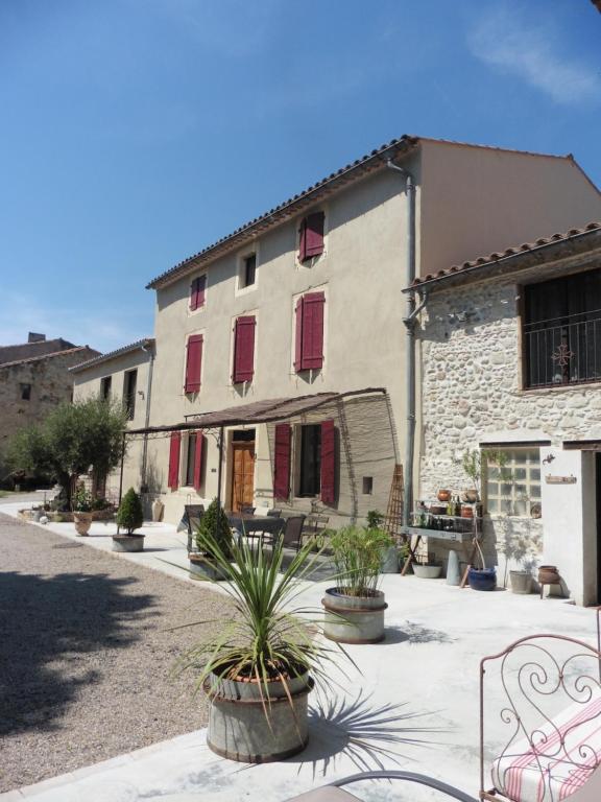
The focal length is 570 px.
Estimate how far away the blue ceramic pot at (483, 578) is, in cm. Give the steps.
Opposite edges: (467, 579), (496, 579)
Actual size ≈ 40.1 cm
Apparent size = 496 − 467 = 29 px
Distance = focal length × actual size / apparent size = 570 × 40.1 / 29 = 788.2 cm
